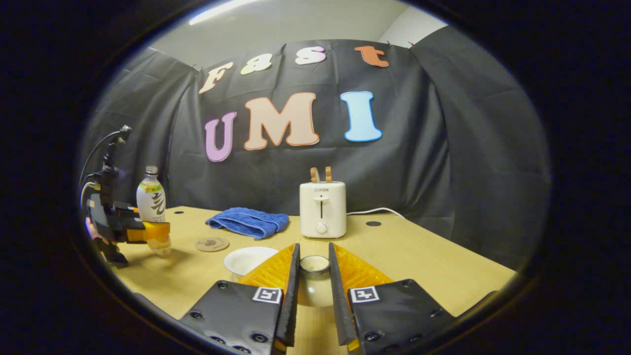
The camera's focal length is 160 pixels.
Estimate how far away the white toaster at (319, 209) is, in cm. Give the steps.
Actual size ≈ 12.8 cm
Opposite edges: (299, 209), (345, 209)
Size in pixels = 345 − 299 = 46 px
Distance = focal length × actual size / size in pixels = 160 × 12.8 / 46 = 44.5 cm
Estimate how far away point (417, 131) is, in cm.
58.1
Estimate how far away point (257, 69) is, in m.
0.703
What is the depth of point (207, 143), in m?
0.746
